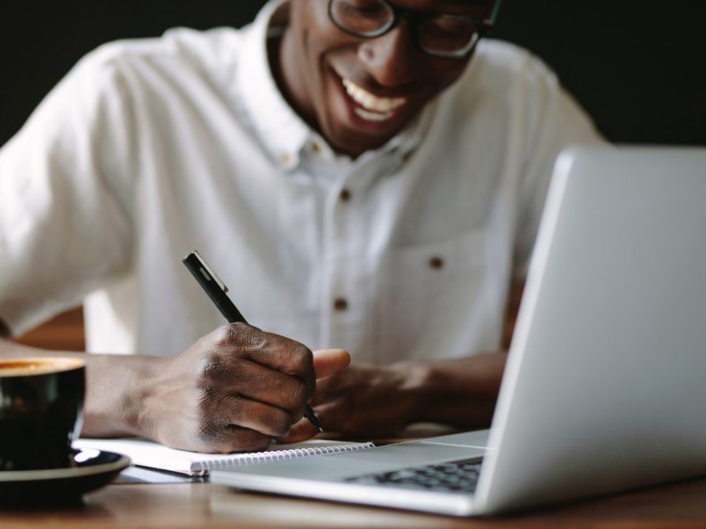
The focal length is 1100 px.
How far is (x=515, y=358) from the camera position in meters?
0.75

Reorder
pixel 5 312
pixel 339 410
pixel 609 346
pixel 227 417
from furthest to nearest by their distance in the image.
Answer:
pixel 5 312
pixel 339 410
pixel 227 417
pixel 609 346

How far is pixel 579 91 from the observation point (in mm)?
2945

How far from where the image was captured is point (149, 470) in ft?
3.36

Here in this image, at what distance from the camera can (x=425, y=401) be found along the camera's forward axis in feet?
4.50

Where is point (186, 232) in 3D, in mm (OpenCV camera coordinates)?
(-262, -51, 1720)

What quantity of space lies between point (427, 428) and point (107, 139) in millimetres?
668

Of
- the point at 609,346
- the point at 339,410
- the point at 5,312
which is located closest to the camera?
the point at 609,346

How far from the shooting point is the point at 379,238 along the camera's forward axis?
1.76 meters

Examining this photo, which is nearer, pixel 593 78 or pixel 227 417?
pixel 227 417

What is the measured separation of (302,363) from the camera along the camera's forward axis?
1075mm

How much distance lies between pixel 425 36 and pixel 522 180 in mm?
461

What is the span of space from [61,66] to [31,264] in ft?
4.10

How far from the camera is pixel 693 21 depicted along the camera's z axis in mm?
2965

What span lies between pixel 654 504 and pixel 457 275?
960mm

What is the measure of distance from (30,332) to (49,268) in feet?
3.08

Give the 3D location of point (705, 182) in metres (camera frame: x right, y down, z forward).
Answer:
(0.26, -0.06, 0.82)

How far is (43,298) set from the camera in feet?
5.19

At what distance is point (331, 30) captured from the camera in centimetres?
154

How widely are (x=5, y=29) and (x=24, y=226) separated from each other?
1.28 meters

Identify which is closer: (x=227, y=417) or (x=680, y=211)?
(x=680, y=211)

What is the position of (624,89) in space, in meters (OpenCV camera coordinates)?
(0.72, -0.47, 2.95)

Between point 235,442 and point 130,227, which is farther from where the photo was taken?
point 130,227
